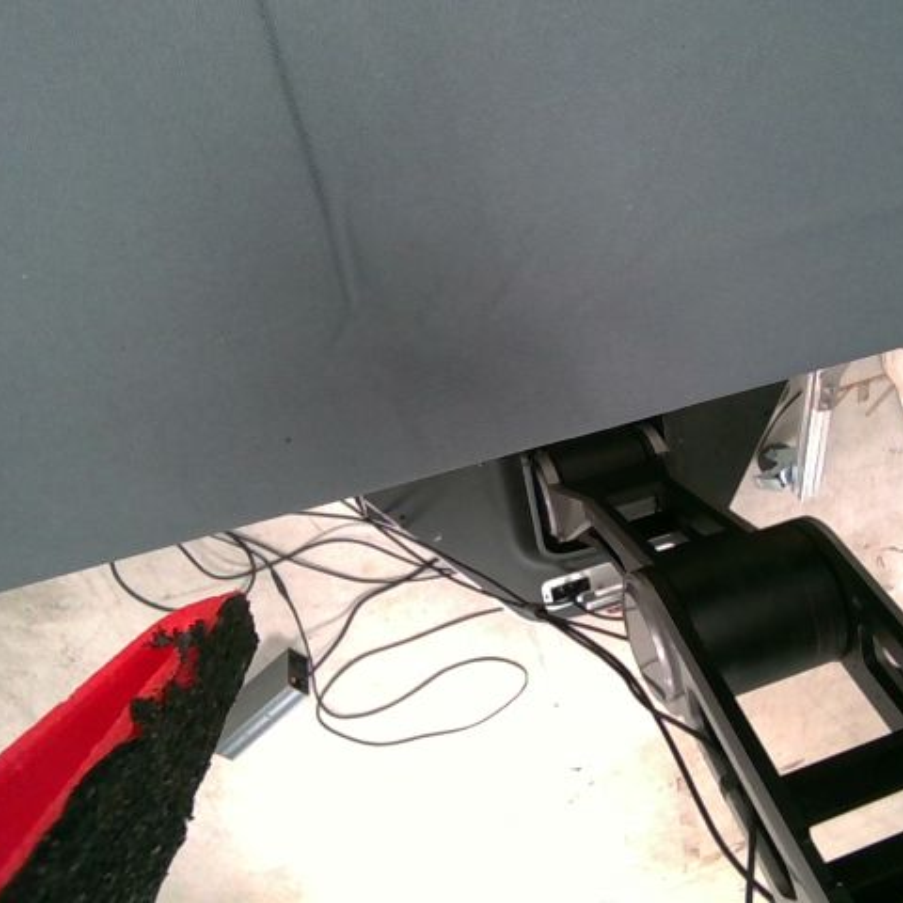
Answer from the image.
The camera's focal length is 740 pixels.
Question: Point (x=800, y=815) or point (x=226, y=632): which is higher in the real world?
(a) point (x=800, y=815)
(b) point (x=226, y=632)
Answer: (b) point (x=226, y=632)

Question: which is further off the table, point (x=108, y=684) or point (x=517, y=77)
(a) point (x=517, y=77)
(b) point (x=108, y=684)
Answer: (b) point (x=108, y=684)

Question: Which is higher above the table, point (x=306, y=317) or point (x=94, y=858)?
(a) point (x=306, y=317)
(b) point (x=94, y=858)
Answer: (b) point (x=94, y=858)

